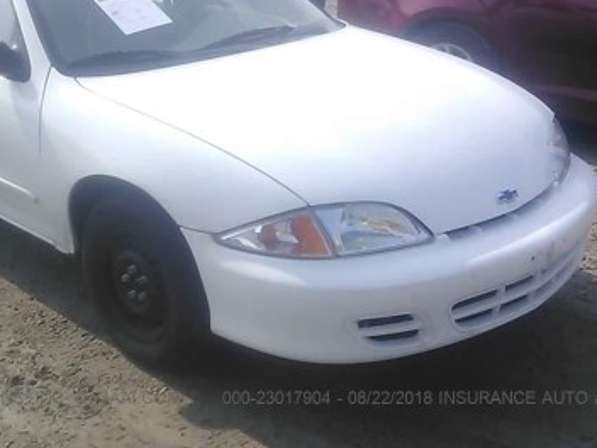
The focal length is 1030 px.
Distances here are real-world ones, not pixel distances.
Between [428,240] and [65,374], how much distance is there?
152 cm

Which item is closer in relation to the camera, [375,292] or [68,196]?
[375,292]

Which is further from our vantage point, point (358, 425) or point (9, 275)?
point (9, 275)

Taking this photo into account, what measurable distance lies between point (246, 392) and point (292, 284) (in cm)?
69

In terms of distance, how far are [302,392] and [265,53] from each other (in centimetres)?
145

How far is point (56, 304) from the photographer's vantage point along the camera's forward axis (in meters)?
4.46

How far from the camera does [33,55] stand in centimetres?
412

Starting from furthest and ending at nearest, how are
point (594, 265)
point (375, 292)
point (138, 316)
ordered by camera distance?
1. point (594, 265)
2. point (138, 316)
3. point (375, 292)

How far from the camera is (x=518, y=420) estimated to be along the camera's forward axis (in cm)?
359

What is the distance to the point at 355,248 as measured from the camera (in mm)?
3292

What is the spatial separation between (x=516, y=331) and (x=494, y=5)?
110 inches

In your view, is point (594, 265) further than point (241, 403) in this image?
Yes

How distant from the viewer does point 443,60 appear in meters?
4.48

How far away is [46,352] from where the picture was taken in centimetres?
408

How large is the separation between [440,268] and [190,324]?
3.00 ft

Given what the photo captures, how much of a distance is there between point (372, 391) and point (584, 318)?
105 centimetres

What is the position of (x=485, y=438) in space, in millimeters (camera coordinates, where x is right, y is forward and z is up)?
(618, 3496, -711)

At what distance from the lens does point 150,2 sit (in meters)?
4.40

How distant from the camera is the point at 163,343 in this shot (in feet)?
12.3

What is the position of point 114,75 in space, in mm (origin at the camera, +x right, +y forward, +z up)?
(-728, 4012, 588)

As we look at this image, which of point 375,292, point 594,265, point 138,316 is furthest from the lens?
point 594,265

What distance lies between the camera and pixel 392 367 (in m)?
3.92

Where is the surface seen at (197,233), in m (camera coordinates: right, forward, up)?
(-0.34, 3.42, -0.03)
